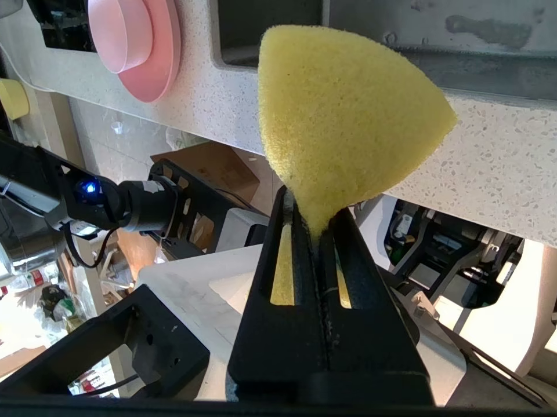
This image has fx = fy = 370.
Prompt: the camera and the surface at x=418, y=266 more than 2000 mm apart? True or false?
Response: False

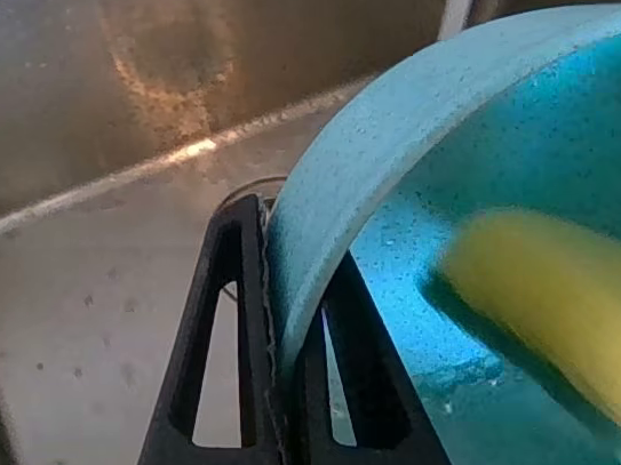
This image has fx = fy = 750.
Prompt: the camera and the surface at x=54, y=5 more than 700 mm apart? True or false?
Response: False

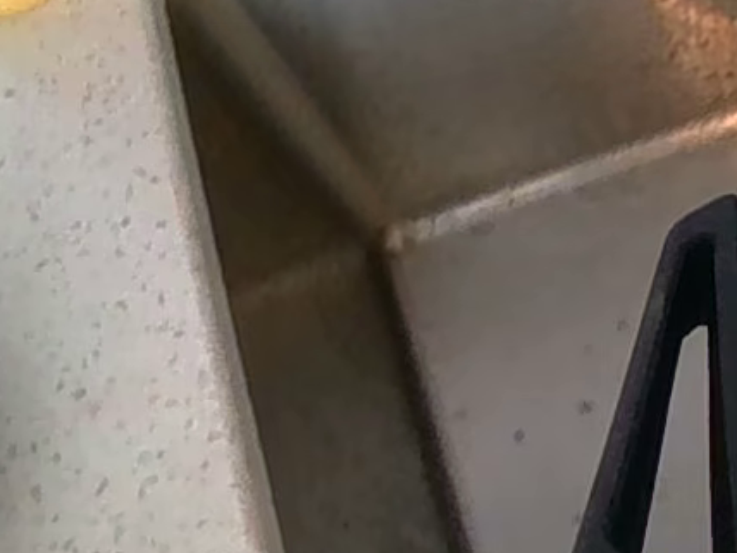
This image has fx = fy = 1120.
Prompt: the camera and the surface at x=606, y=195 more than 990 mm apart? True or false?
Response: False

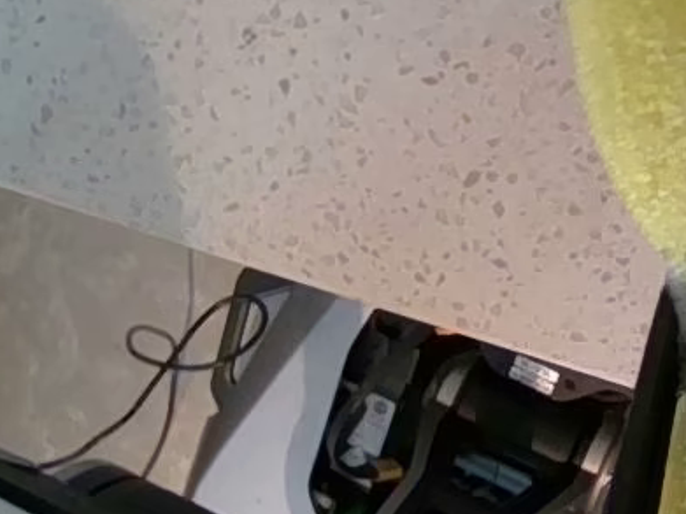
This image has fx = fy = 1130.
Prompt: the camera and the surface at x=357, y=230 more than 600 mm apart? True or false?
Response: False

